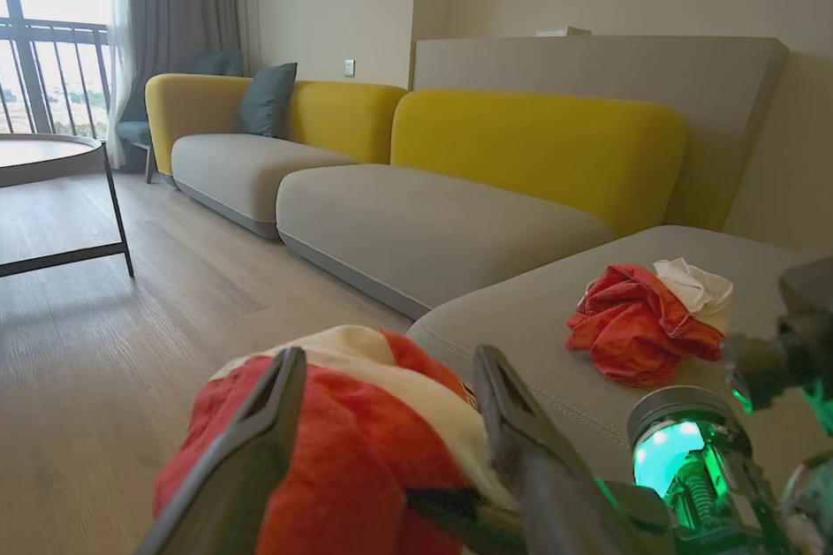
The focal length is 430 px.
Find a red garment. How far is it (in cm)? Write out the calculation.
Position in the image: (636, 328)
Endpoints: (587, 290), (676, 368)
Size in the image = √((676 − 587)² + (368 − 290)²) = 118 px
Actual size ≈ 13.3 cm
Distance from the camera = focal length × actual size ÷ size in the image = 430 × 13.3 ÷ 118 = 48.5 cm
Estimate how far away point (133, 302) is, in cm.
132.2
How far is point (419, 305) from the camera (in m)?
1.22
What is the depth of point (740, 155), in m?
1.22
